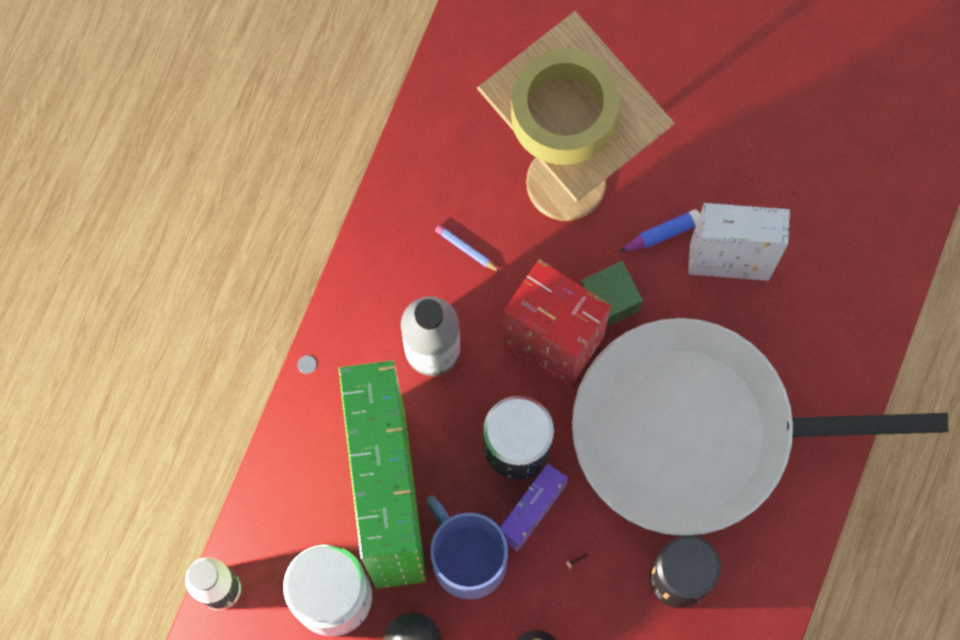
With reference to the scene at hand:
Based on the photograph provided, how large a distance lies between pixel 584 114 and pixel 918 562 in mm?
1154

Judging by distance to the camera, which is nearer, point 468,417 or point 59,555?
point 468,417

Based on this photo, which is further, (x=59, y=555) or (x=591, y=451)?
(x=59, y=555)

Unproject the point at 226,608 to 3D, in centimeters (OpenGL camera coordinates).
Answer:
(-27.6, -31.4, -232.1)

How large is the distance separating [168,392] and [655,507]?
0.990 metres

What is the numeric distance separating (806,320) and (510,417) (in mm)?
375

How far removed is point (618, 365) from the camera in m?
2.366

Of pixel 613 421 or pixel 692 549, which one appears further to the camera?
pixel 613 421

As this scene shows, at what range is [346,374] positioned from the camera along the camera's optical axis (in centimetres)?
208.8

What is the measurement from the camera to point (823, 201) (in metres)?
2.423

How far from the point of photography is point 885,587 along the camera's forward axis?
301.9 centimetres

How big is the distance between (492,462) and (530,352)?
12.9 centimetres

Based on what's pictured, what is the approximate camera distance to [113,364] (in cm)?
309.6

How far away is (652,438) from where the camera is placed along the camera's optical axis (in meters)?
2.359

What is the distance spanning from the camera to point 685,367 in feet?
7.798

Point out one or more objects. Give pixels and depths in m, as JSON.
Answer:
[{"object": "jar", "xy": [328, 590], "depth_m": 2.193}, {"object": "box", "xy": [382, 474], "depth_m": 2.065}]

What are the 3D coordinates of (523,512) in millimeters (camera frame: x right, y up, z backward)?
(47, -206, -2278)

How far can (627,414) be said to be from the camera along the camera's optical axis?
236.5 centimetres
